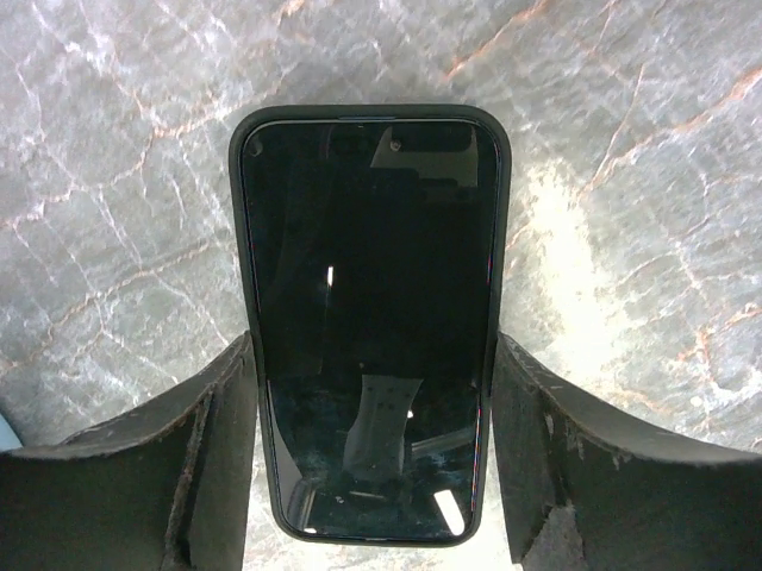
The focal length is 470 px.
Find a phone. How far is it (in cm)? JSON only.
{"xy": [369, 238], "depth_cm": 13.0}
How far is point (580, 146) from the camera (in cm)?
12.9
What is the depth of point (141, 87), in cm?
13.0
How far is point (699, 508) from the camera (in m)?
0.049
